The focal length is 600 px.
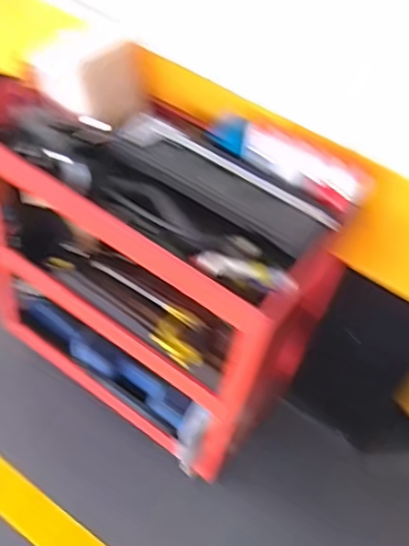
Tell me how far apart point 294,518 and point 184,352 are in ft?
2.345

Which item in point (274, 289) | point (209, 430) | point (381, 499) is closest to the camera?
point (274, 289)

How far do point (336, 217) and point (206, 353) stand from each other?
0.416m

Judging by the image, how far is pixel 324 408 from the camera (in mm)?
1565

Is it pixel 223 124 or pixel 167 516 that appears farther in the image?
pixel 167 516

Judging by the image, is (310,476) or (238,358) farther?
(310,476)

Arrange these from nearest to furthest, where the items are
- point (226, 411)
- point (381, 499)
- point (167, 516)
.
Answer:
point (226, 411) → point (381, 499) → point (167, 516)

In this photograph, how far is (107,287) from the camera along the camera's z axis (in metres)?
1.412

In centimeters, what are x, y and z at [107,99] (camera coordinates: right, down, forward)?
(-19.9, -35.3, 124.8)

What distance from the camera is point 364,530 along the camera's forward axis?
151.7cm

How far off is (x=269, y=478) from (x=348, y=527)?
0.800 feet

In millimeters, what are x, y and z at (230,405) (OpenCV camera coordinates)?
(51, 259, 1168)

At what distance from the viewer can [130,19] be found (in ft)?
4.652

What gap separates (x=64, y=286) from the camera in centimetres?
143.2

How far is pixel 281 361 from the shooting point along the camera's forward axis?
1.463 m

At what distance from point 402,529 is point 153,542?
29.07 inches

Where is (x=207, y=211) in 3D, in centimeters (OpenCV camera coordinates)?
(0.5, -11.4, 114.1)

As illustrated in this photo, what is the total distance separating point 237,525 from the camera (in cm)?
169.7

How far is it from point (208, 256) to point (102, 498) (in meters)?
1.113

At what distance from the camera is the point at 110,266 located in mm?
1405

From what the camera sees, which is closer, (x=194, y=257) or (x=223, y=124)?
(x=194, y=257)

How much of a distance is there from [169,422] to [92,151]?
663 millimetres

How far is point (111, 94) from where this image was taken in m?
1.255
